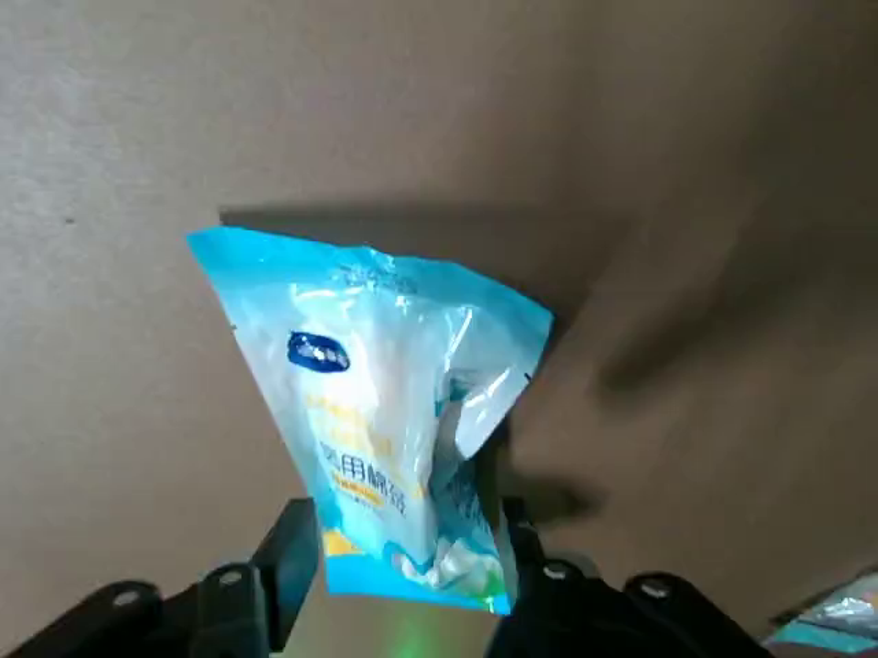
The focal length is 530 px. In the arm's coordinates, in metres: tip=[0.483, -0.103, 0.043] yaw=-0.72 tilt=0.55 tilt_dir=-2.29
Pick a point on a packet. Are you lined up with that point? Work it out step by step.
Packet: at (390, 413)
Spot straight below the gripper: (412, 484)
Error right in the image ≈ -0.007 m
Error up in the image ≈ 0.020 m
Image right, in the arm's axes = (cos(yaw), sin(yaw)) = (cos(-0.72), sin(-0.72)) = (0.752, -0.659)
Image up, in the arm's axes = (-sin(yaw), cos(yaw)) = (0.659, 0.752)
Move = error right · image right + error up · image up = -0.007 · (0.752, -0.659) + 0.020 · (0.659, 0.752) = (0.008, 0.020) m
Goal = tip + move = (0.483, -0.103) + (0.008, 0.020) = (0.491, -0.083) m
Length of the move = √(0.008² + 0.020²) = 0.022 m
Lined up (within 0.02 m)? 0.022 ≥ 0.02, so no
